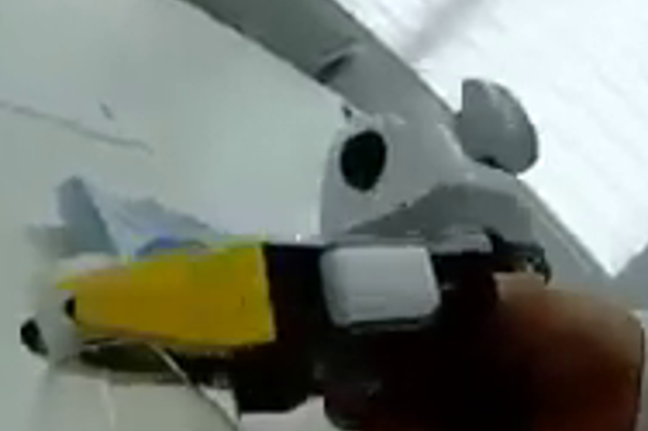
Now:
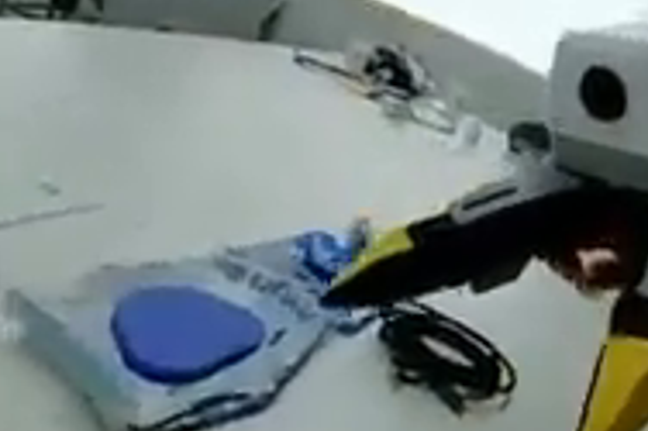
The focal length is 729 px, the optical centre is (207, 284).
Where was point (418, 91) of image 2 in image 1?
hidden
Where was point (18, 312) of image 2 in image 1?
[67, 206]
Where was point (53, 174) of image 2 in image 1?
[119, 106]
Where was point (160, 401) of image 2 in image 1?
hidden
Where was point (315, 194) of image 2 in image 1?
hidden
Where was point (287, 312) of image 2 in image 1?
hidden
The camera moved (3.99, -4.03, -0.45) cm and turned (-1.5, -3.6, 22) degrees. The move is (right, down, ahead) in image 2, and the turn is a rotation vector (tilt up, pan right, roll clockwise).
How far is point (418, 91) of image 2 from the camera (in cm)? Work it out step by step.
Match in image 1: hidden, so can't triangulate
Depth by eye ≈ 180.5 cm
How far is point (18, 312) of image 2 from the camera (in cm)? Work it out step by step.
Match in image 1: (67, 206)
Lens distortion: small
Without the rotation = (67, 206) rotated by (1.5, 3.6, -22) degrees = (90, 237)
Shift in y = 237 − 312 = -75 px
Pixels from centre = 237 − 284 = -47 px
Depth = (focal length × move down − pixels from centre × move ahead) / shift = (729 × (-4.03) − (-47) × (-0.45)) / (-75) = (-2937.87 − 21.15) / (-75) = -2959.02 / (-75) = 39.5 cm
